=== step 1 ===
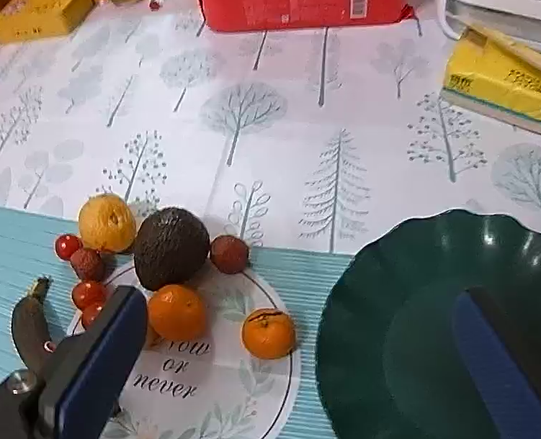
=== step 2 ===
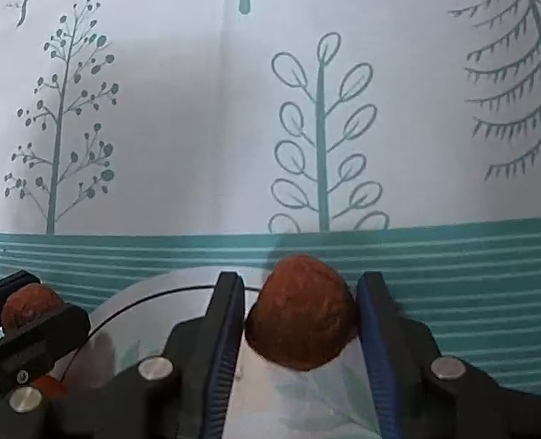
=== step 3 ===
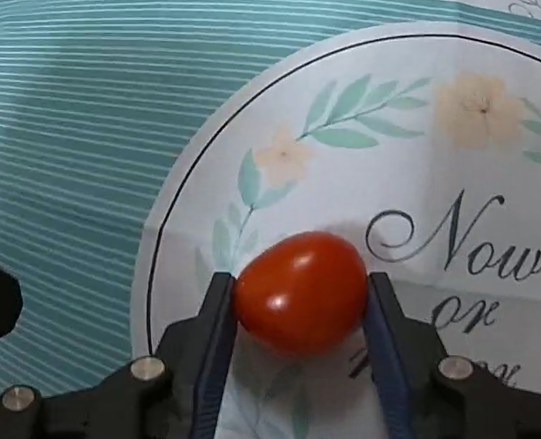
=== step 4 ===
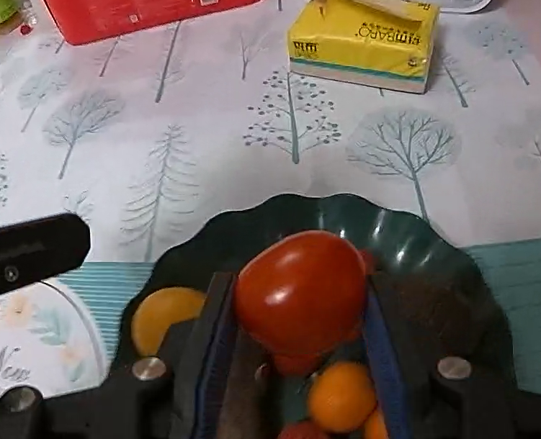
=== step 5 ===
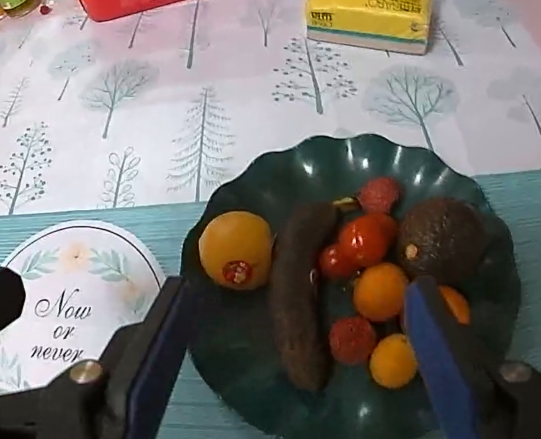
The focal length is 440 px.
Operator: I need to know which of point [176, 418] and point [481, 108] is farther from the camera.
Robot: Point [481, 108]
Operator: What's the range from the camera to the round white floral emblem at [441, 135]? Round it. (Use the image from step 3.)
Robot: 13 cm
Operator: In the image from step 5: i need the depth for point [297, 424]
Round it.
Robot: 25 cm
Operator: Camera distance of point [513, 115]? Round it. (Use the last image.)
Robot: 37 cm
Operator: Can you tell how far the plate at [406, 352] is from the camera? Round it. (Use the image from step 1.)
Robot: 31 cm
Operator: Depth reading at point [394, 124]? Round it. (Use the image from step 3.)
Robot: 14 cm
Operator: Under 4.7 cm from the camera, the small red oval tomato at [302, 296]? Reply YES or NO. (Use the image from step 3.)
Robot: NO
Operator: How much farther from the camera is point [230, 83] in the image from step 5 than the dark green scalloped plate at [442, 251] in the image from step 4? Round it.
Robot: 18 cm
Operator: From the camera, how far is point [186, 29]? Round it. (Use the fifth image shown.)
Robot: 50 cm
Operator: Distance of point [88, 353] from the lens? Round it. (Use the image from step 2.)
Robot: 16 cm
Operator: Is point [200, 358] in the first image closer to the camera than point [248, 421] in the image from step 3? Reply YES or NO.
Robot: NO
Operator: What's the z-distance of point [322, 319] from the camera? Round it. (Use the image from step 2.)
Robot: 11 cm
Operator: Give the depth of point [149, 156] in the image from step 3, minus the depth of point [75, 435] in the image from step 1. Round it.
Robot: 8 cm
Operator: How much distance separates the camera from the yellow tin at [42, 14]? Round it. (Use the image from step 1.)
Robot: 60 cm
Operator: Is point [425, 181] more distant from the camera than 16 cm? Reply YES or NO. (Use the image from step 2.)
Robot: NO
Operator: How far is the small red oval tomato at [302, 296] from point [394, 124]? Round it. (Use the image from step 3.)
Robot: 7 cm
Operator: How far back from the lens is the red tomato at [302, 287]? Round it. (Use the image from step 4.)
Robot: 11 cm
